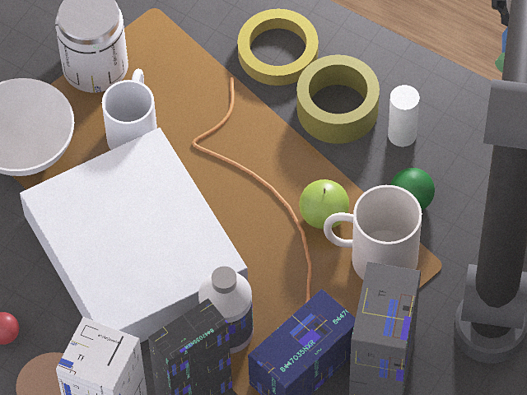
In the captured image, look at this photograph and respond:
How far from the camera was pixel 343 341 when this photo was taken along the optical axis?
8.989ft

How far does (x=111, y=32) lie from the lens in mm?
2907

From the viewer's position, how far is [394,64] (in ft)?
9.91

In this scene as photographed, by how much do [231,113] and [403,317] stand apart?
46.5 cm

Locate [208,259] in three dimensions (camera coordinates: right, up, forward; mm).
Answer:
(-67, -76, 2806)

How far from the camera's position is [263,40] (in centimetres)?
304.3

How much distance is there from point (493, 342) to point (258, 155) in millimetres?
406

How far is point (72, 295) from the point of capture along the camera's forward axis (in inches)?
111.60

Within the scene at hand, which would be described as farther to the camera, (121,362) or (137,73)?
(137,73)

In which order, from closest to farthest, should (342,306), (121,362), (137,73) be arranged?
(121,362), (342,306), (137,73)

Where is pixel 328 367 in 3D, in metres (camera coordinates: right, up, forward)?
(0.079, -0.205, 2.760)

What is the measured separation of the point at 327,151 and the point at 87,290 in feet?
1.25

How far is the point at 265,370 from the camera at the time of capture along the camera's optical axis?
2.71 metres

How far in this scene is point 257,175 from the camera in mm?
2929

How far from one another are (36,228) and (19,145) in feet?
0.48

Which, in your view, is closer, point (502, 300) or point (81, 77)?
point (502, 300)

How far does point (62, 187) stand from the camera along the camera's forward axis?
9.389ft

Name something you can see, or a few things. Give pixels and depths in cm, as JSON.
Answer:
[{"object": "ball", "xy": [416, 185], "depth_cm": 286.2}]
